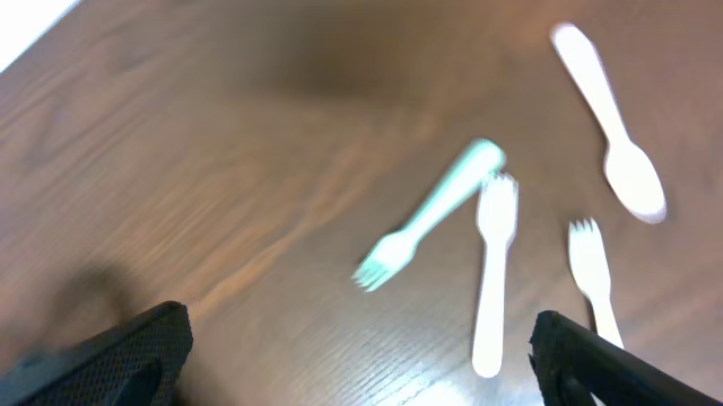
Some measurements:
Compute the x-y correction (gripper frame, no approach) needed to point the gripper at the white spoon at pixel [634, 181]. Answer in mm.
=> right: 217 and down: 33
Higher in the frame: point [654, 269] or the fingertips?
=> point [654, 269]
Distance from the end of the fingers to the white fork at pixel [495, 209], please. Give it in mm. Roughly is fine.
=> 238
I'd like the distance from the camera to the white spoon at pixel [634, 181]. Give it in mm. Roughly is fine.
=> 287
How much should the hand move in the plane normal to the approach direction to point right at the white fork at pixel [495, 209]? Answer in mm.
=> right: 112 and down: 60
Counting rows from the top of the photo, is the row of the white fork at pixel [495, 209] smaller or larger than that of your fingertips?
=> smaller
